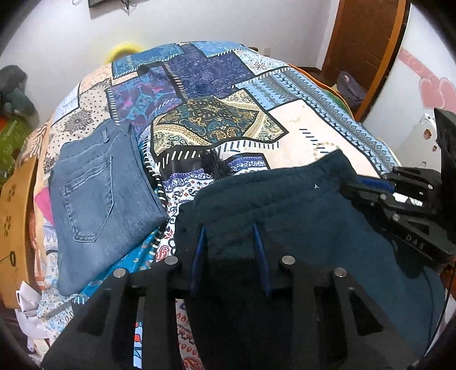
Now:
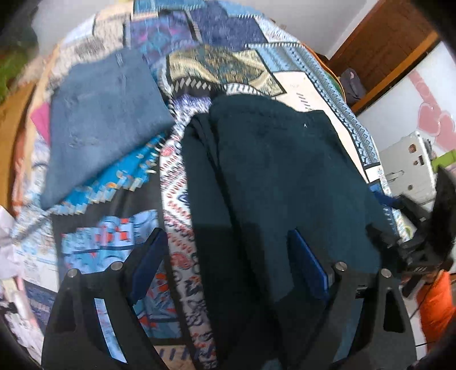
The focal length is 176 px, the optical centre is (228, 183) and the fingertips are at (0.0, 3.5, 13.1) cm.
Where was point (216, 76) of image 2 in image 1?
[204, 137]
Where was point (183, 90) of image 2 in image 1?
[171, 167]
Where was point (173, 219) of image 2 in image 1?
[179, 328]
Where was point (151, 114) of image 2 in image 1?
[139, 211]
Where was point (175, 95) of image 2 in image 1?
[164, 174]
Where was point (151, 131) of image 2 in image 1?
[142, 230]
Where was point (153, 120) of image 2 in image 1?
[141, 218]
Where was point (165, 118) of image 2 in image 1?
[154, 214]
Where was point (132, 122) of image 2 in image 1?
[122, 221]
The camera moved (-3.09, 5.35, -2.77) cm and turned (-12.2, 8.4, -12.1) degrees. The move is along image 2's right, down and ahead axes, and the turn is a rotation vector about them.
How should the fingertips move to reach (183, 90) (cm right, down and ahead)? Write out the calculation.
Same point in image 1: (171, 167)
Lens distortion: too large to triangulate
Depth ≈ 23.0 cm
Right of the camera ≈ -6.7 cm
Down from the camera ≈ -13.8 cm
From the fingertips = (right, down, depth) − fingertips = (-6.7, -13.8, 23.0) − (0.0, 3.5, 13.1) = (-6.7, -17.3, 9.9) cm
Between the fingers? no
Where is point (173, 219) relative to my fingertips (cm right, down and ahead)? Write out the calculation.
Same point in image 1: (179, 328)
Lens distortion: too large to triangulate
Depth ≈ 14.5 cm
Right of the camera ≈ -4.8 cm
Down from the camera ≈ 3.2 cm
From the fingertips = (right, down, depth) − fingertips = (-4.8, 3.2, 14.5) − (0.0, 3.5, 13.1) = (-4.8, -0.3, 1.4) cm
Between the fingers? no
